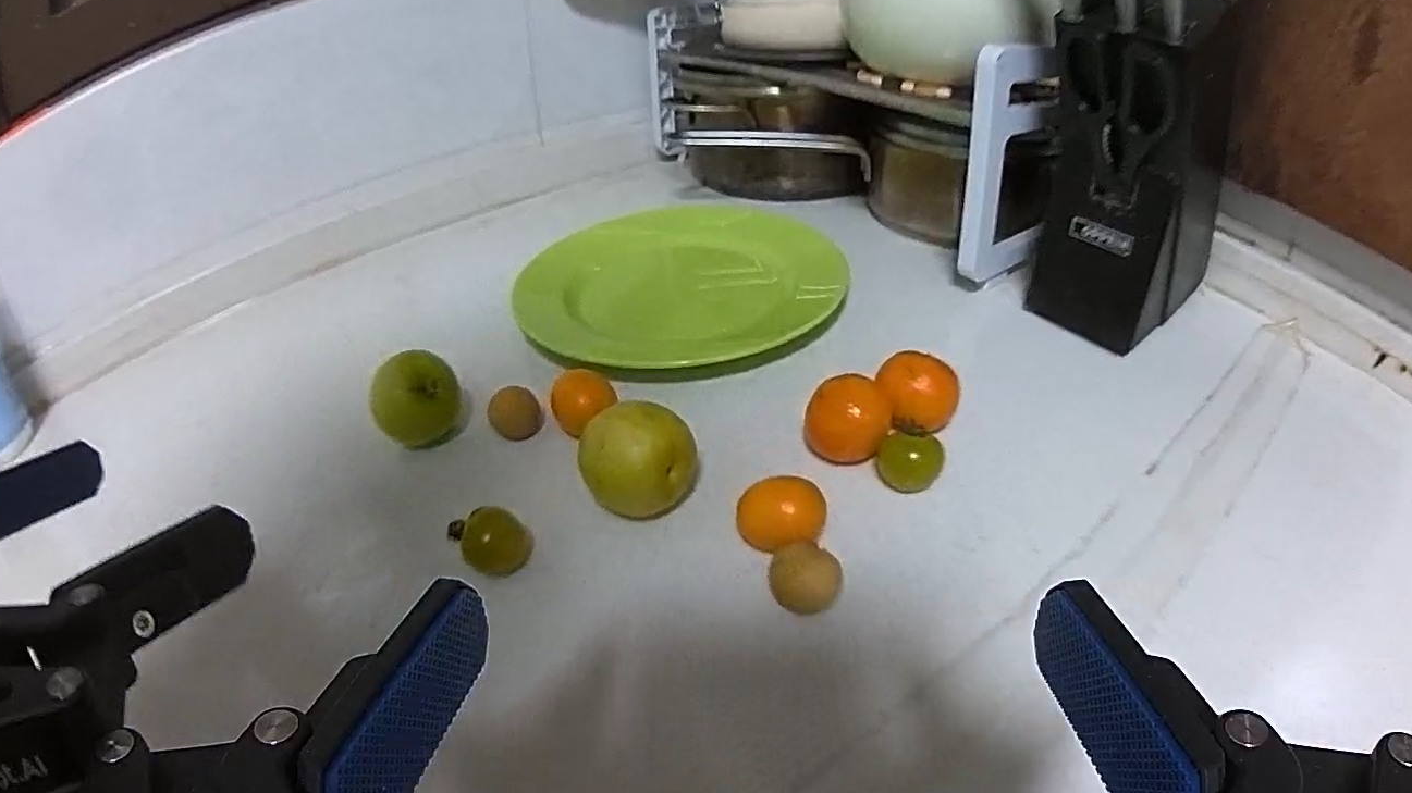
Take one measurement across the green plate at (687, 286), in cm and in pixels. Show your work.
Actual size: about 21.8 cm
Opposite edges: (512, 299), (848, 276)
Apparent size = sqrt((848 - 512)^2 + (299 - 276)^2) = 337 px
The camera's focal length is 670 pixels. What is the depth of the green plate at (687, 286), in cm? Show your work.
Depth = focal length * actual size / apparent size = 670 * 21.8 / 337 = 43.3 cm
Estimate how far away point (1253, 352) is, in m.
0.384
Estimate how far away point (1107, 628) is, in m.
0.088
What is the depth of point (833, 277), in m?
0.428
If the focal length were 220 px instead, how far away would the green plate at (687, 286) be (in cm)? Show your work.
Depth = focal length * actual size / apparent size = 220 * 21.8 / 337 = 14.2 cm
